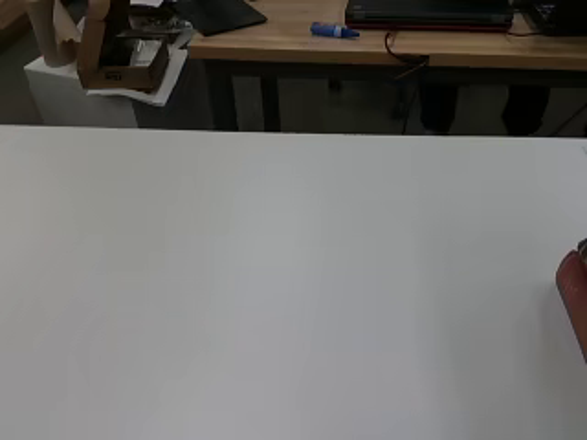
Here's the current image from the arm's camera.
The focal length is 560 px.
[request] Depth estimate for the spot at (391,208), please. Measure in centimetres. A rough figure will do.
[reply] 63 cm or so.
[request] What's the depth to the spot at (24,393)? Measure in centimetres. A rough figure will do.
[reply] Depth: 48 cm.
[request] Which object lies further away from the lens, the spot at (398,413) or the spot at (373,94)?
[reply] The spot at (373,94) is the more distant one.
[request] How distant is the spot at (373,94) from the spot at (391,208)? Measure in centimetres. A rough figure will do.
[reply] Around 185 cm, point to point.
[request] the depth at the spot at (487,169)? Measure in centimetres. A rough figure will do.
[reply] Maybe 68 cm.
[request] depth of the spot at (483,103)
Measure in centimetres. A rough figure will do.
[reply] Depth: 224 cm.
[request] From the camera, how far is the spot at (164,319)? Measure in centimetres. A rough figure will do.
[reply] 53 cm, roughly.
